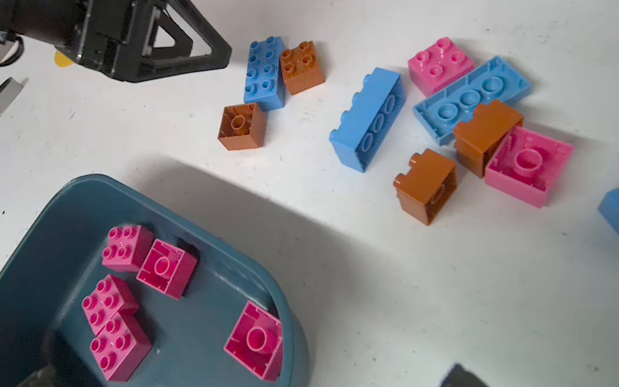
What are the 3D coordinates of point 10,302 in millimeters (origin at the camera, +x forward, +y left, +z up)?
(290, 238, -81)

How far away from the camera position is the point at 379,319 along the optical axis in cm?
25.5

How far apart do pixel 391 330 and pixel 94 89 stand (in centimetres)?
42.7

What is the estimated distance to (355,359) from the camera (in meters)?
0.250

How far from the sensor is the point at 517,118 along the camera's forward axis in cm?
24.5

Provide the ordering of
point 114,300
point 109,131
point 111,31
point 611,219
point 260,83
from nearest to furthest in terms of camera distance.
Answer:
point 111,31, point 611,219, point 114,300, point 260,83, point 109,131

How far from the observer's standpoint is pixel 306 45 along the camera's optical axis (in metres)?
0.335

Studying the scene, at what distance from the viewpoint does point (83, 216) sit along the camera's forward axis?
317 millimetres

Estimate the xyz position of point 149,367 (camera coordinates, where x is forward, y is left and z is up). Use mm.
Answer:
(284, 118, -118)

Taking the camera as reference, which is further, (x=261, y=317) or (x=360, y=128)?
(x=360, y=128)

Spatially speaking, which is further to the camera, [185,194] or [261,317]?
[185,194]

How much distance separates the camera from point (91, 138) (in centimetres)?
41.9

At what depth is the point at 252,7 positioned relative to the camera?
41.7cm

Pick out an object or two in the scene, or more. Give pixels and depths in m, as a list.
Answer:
- white table [483, 308]: 0.242 m

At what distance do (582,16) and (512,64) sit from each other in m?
0.054

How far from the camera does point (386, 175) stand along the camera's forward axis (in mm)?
291

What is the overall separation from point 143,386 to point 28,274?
129 mm

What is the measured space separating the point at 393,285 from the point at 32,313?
0.287 metres
